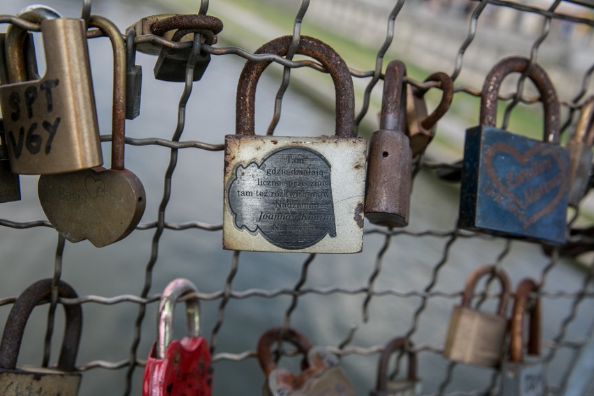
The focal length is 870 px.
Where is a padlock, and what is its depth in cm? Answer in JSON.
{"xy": [98, 187], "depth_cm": 29.7}
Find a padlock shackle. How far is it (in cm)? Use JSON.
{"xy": [118, 88], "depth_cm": 29.3}
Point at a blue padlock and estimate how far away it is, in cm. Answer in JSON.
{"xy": [515, 169], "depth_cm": 34.9}
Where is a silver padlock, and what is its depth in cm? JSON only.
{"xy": [478, 325], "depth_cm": 41.2}
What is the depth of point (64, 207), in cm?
30.4
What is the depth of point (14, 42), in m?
0.29
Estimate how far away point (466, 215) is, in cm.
34.2
